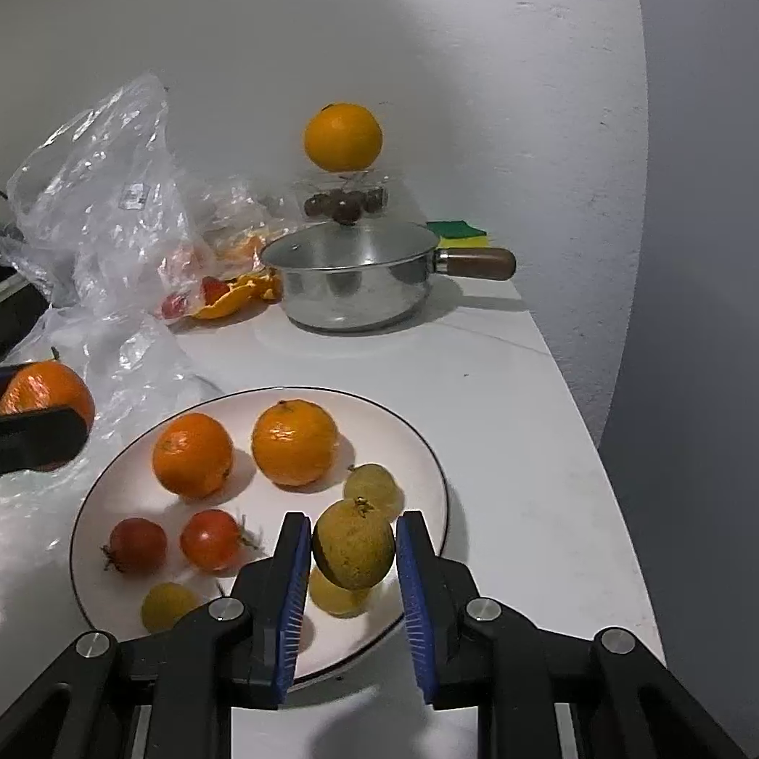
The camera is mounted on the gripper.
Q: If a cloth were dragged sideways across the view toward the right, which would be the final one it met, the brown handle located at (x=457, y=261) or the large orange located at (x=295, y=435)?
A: the brown handle
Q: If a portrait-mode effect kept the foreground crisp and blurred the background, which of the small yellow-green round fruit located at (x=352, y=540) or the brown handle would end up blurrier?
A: the brown handle
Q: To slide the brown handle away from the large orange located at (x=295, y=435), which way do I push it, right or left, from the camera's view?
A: right
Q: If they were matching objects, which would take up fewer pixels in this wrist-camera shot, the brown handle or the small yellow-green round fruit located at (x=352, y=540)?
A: the brown handle
